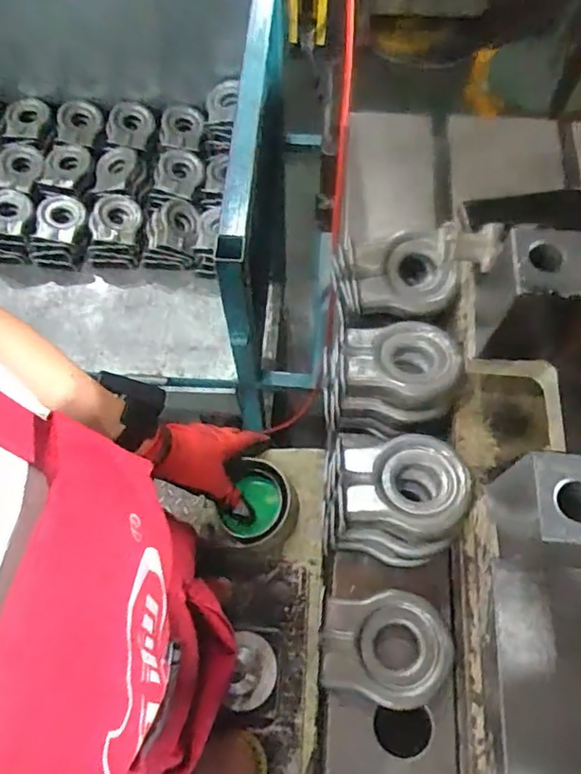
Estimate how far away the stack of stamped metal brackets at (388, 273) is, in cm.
66.3
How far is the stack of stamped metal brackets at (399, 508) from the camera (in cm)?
56.6
